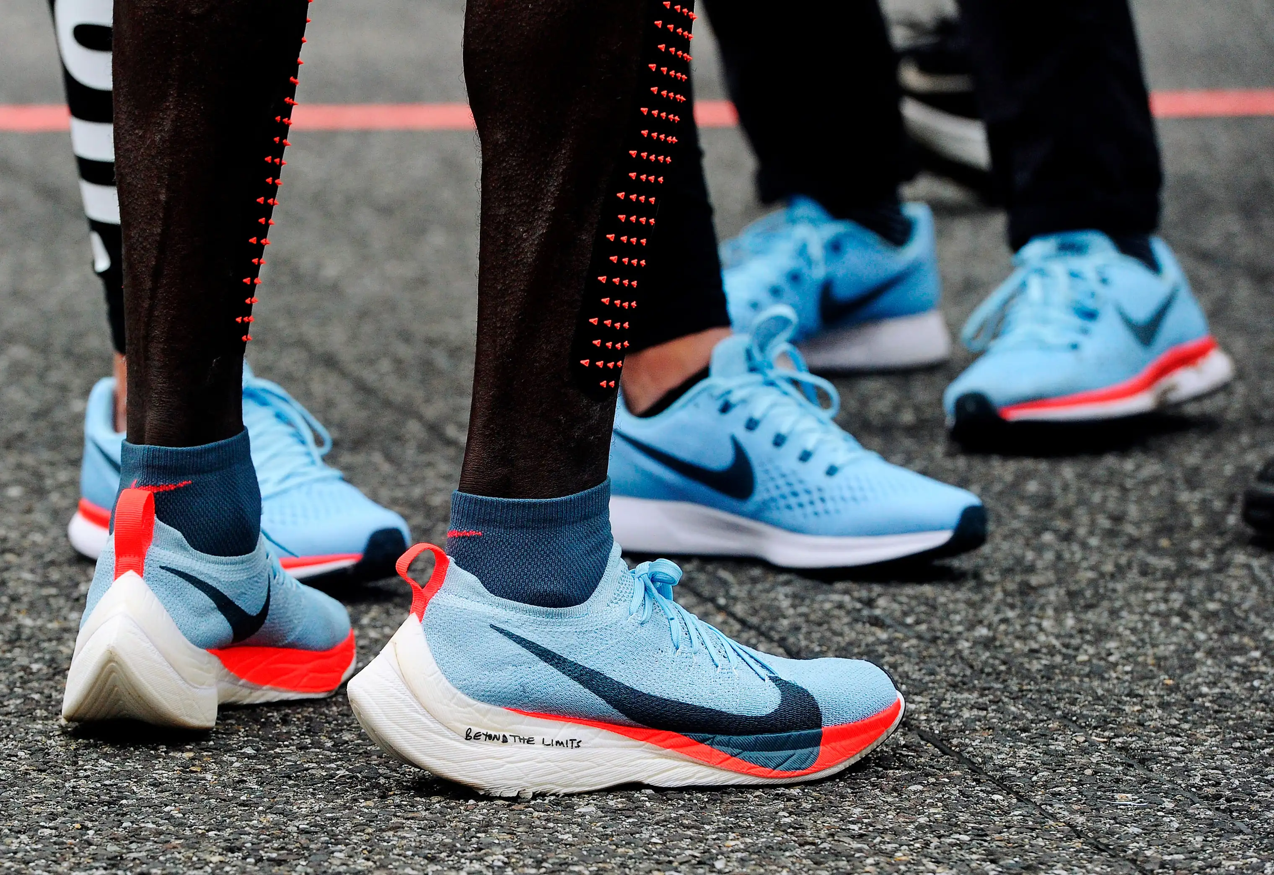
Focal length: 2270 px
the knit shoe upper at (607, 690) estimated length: 284mm
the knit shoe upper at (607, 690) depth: 1191mm
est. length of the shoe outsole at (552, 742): 272mm
